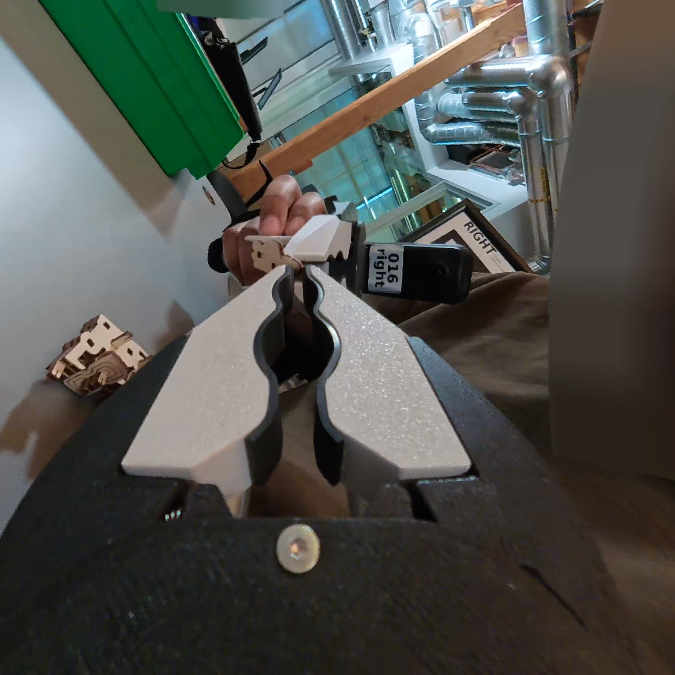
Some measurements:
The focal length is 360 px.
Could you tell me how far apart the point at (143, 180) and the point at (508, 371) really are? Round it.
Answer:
roughly 36 cm
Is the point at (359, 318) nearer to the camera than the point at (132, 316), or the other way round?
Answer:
the point at (359, 318)
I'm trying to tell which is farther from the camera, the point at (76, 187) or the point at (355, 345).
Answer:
the point at (76, 187)
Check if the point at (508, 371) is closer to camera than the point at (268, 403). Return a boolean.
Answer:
false
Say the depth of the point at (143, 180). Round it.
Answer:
roughly 32 cm
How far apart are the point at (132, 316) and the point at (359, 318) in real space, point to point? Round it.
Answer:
roughly 16 cm
